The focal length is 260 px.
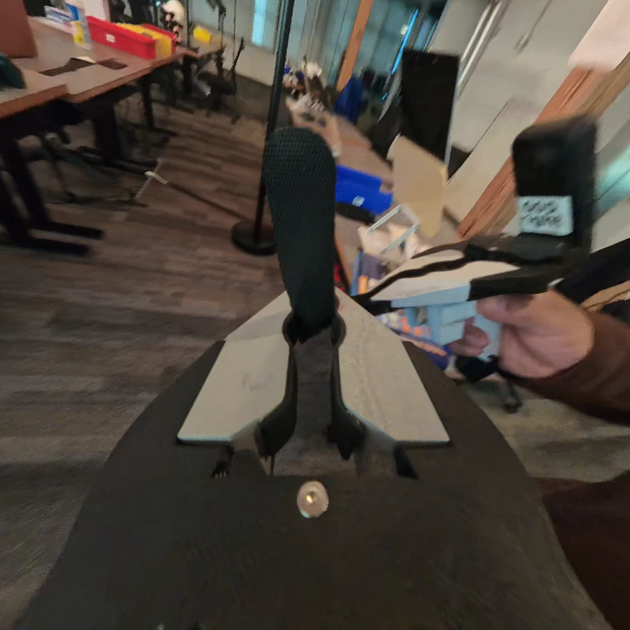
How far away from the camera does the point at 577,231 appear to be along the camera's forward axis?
195mm

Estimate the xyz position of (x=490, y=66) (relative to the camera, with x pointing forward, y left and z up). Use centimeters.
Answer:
(406.1, -269.0, 381.9)

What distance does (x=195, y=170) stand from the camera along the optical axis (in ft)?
8.735

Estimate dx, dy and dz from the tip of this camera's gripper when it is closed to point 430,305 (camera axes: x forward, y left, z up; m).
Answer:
(0.036, -0.082, -0.009)

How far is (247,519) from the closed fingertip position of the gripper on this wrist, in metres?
0.118

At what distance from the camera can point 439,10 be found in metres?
4.445

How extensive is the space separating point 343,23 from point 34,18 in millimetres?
5252

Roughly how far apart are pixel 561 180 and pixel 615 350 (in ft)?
0.446

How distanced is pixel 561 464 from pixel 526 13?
5.595m

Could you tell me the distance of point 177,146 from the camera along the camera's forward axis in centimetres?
293.1

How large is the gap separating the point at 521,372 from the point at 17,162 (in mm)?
2115

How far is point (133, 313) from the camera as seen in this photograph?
1.342 m

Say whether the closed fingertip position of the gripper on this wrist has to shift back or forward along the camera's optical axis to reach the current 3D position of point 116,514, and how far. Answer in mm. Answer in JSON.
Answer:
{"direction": "back", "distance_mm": 101}

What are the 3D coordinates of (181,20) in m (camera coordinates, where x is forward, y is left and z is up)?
(3.566, 1.795, 3.968)

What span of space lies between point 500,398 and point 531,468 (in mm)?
395

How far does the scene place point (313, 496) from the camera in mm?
52

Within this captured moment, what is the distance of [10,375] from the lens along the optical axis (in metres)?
1.004

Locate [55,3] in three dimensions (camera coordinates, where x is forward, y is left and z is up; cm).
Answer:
(198.9, 194.9, 234.2)

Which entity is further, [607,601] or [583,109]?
[583,109]

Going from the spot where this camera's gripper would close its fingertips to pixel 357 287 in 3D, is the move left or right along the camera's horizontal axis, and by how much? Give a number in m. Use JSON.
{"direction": "right", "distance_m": 0.114}

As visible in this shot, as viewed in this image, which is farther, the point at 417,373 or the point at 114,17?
the point at 114,17

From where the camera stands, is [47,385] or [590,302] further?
[590,302]

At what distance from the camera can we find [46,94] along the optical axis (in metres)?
0.956

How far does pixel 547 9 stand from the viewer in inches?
131.74

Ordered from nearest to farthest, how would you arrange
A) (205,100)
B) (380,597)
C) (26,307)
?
(380,597)
(26,307)
(205,100)

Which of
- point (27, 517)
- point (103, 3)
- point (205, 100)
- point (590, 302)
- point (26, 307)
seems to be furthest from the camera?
point (205, 100)

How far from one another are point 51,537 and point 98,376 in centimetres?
52.6
